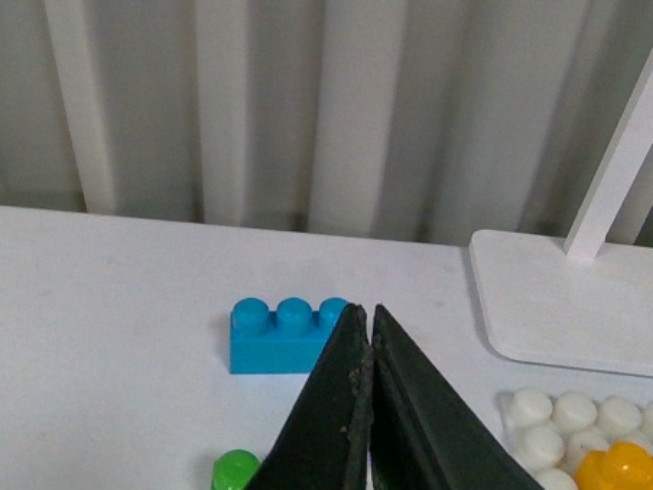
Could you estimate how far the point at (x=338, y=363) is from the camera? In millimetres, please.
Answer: 81 mm
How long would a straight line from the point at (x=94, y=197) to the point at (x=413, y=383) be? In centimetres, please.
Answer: 63.2 cm
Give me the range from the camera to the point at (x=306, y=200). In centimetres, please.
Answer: 69.0 cm
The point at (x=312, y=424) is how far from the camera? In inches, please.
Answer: 2.8 in
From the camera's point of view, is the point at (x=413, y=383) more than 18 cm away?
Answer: no
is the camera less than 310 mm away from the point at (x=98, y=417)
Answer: no
